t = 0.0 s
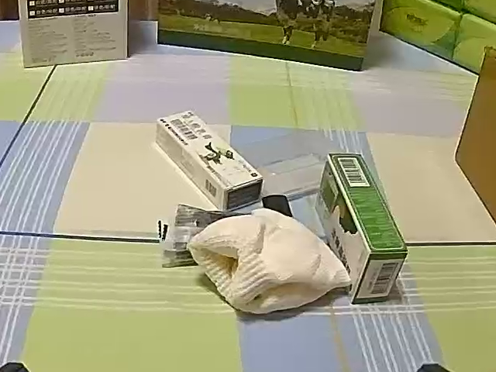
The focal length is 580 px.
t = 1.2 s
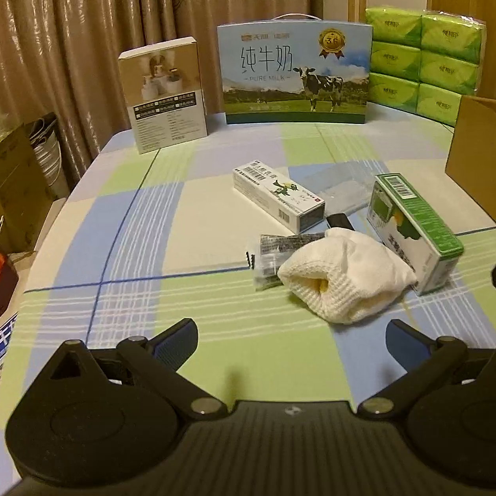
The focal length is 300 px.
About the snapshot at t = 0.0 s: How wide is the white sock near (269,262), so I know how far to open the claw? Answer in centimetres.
about 8 centimeters

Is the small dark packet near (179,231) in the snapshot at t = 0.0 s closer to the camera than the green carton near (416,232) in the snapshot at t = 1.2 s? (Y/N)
N

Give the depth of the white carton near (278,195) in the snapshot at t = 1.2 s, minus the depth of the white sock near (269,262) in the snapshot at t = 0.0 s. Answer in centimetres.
-8 centimeters

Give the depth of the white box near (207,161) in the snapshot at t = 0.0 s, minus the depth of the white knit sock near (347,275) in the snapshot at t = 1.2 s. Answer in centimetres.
30 centimeters

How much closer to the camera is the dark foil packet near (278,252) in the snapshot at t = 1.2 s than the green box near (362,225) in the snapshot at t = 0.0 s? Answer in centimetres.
15 centimeters

